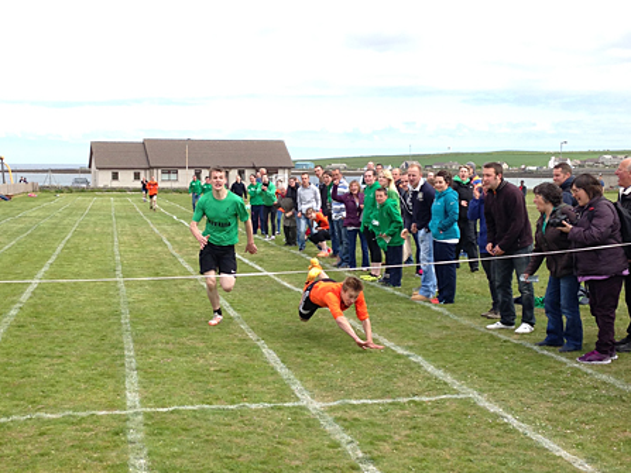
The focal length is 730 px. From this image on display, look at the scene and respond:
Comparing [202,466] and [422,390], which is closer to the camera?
[202,466]

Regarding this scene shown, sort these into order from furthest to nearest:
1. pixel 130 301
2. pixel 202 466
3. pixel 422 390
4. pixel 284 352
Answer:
1. pixel 130 301
2. pixel 284 352
3. pixel 422 390
4. pixel 202 466

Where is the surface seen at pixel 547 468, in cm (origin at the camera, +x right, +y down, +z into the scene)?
(155, 155, 492)

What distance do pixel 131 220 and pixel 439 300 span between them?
20688mm

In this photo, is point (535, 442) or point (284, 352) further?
point (284, 352)

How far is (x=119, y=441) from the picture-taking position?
17.5ft

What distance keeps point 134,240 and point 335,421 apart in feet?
53.9

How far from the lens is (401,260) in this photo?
12.9 meters

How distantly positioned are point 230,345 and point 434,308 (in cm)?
364

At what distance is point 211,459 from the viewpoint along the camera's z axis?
5.00m

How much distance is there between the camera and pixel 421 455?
16.8ft

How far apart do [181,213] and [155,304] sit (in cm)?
2416

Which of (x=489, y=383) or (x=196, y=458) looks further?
(x=489, y=383)

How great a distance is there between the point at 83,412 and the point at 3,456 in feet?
3.26

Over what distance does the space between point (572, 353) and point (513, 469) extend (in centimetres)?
357

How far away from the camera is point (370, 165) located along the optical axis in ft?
47.2

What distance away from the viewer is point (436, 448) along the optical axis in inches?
208

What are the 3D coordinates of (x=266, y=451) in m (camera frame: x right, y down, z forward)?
(-0.35, 1.53, 5.17)

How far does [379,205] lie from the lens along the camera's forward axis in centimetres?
1253

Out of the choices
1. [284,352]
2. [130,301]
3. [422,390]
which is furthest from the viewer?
[130,301]

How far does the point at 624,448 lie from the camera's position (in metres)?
5.29

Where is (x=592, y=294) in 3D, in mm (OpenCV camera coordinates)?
(2953, 618, 7837)

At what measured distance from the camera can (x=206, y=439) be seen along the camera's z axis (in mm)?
5384
